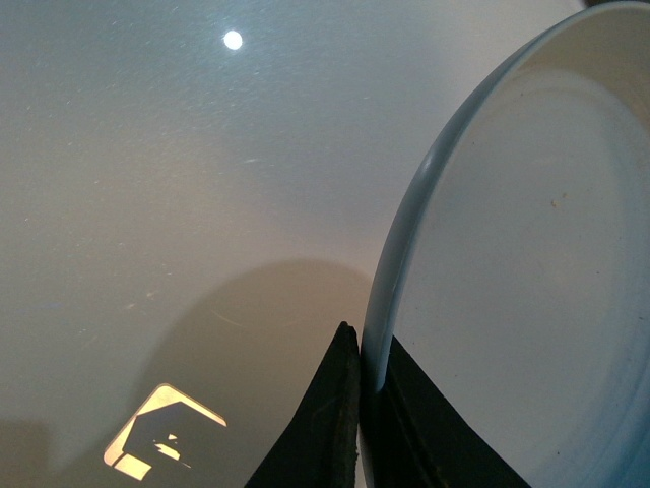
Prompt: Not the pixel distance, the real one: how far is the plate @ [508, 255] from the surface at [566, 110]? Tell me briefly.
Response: Straight-line distance, the plate @ [508, 255] to the surface at [566, 110]: 0.054 m.

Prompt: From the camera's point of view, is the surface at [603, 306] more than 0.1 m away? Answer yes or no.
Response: Yes

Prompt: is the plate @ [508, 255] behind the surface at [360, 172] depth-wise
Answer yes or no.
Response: No

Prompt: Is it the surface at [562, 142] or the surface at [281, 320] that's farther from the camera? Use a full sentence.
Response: Comparing the surface at [562, 142] with the surface at [281, 320], the object at greater depth is the surface at [281, 320].

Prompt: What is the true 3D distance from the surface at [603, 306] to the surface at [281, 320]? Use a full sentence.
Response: The surface at [603, 306] and the surface at [281, 320] are 0.186 m apart.

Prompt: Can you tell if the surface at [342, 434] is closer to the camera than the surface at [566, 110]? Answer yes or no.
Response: Yes

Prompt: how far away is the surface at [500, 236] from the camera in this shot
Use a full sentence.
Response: Seen from the camera, the surface at [500, 236] lies at a depth of 0.132 m.

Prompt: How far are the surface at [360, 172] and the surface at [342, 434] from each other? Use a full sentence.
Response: Measured in 3D, the distance from the surface at [360, 172] to the surface at [342, 434] is 0.254 m.

